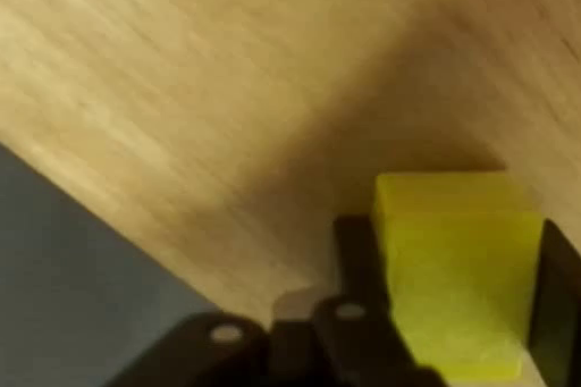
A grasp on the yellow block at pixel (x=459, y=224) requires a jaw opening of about 2.7 cm.
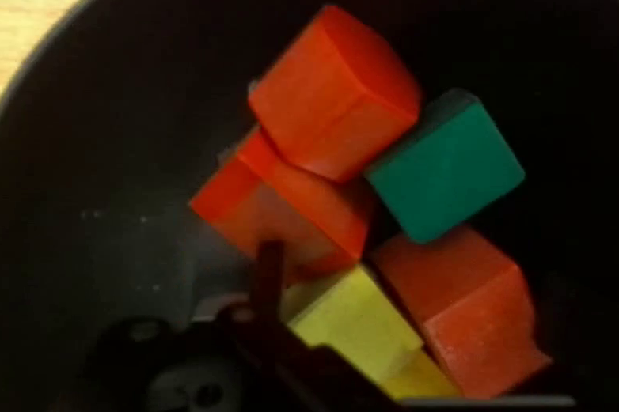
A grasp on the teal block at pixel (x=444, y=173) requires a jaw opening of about 3.3 cm.
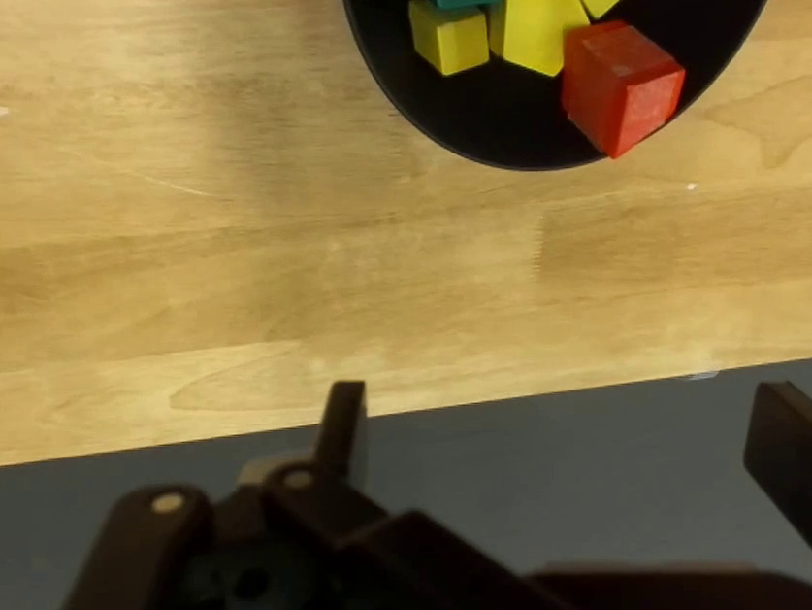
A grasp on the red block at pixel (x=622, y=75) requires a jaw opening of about 5.4 cm.
